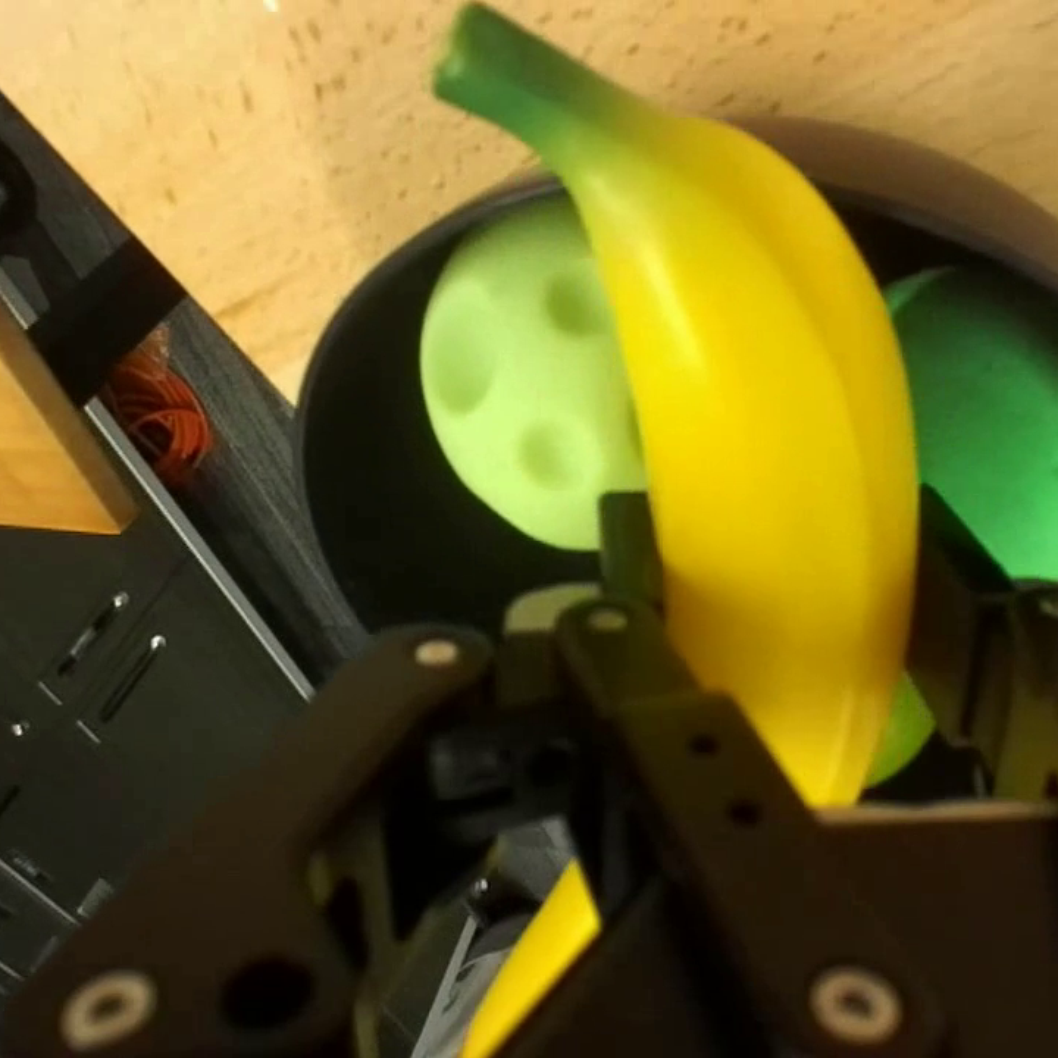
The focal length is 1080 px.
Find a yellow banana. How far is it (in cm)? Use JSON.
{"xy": [756, 335], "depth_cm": 12.8}
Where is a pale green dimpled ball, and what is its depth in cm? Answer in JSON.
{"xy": [507, 288], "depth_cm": 16.1}
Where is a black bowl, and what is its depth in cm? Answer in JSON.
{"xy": [429, 560], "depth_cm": 23.5}
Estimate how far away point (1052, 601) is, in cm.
12.2
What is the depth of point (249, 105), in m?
0.238
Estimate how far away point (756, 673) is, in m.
0.142
